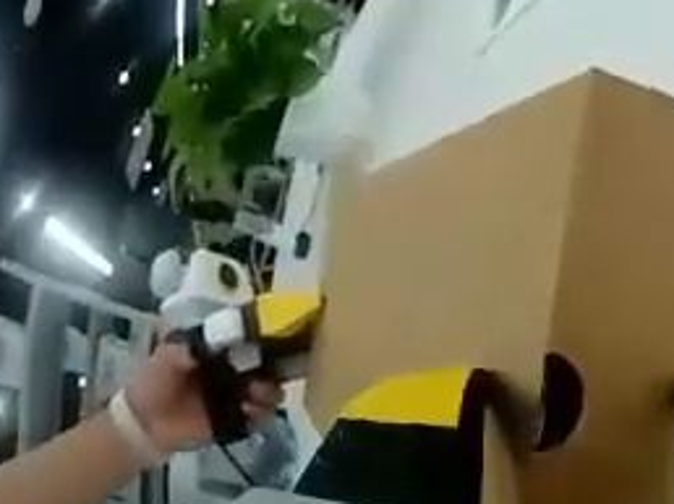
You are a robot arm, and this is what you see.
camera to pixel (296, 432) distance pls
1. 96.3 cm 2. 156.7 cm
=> 1
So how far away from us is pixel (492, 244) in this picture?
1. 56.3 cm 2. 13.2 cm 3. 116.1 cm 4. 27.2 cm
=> 2
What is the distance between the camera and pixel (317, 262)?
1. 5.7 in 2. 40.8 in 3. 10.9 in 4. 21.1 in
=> 2
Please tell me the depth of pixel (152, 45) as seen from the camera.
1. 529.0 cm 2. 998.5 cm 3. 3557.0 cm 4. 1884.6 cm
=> 1
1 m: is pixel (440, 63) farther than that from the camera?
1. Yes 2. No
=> 2
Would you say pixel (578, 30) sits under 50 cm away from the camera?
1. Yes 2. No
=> 1
